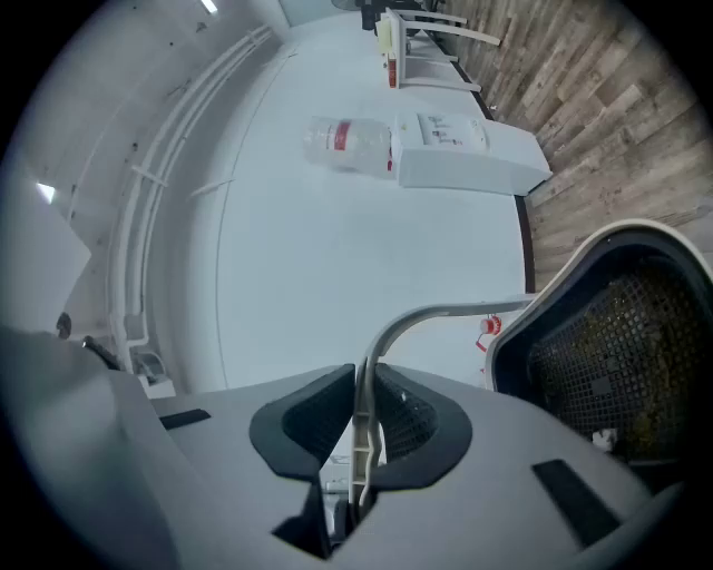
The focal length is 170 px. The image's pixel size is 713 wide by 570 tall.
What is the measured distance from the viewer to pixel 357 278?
84.9 cm

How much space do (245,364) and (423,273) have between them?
122.4 centimetres

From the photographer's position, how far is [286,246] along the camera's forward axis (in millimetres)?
902

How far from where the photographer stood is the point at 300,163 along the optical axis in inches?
36.22

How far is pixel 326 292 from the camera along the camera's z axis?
0.864 m

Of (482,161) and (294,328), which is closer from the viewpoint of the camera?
(482,161)

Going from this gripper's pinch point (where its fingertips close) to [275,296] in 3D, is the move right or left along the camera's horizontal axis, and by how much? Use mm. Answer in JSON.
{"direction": "left", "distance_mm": 485}

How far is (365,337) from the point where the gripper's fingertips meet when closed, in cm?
76.1

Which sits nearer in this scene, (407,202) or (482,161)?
(482,161)

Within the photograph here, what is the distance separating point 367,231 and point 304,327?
0.617 meters

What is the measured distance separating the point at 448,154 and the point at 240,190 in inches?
51.82

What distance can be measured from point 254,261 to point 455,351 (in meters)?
1.220

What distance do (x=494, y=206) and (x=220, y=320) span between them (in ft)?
6.181

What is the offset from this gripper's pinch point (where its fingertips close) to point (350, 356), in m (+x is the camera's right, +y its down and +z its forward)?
(-0.053, 0.333, 0.734)

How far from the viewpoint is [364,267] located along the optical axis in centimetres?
84.7

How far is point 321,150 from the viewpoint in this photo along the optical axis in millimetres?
690

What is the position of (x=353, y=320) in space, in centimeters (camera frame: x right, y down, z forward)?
(-4.1, 18.7, 84.3)

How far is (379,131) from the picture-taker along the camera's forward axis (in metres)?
0.626

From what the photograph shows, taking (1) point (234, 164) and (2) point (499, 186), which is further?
(1) point (234, 164)

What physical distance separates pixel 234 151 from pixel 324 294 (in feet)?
4.878

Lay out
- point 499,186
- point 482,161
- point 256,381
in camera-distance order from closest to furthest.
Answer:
1. point 482,161
2. point 499,186
3. point 256,381

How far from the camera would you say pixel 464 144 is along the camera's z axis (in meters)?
0.533

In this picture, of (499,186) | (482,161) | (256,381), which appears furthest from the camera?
(256,381)

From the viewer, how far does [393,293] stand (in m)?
0.826

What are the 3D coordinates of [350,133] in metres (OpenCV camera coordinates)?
(-0.052, -0.680, 0.611)

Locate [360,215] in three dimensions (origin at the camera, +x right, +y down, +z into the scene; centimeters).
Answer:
(-0.7, -36.3, 86.2)

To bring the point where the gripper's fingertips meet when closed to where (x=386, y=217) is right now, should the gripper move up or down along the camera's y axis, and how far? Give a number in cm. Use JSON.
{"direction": "up", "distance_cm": 39.8}
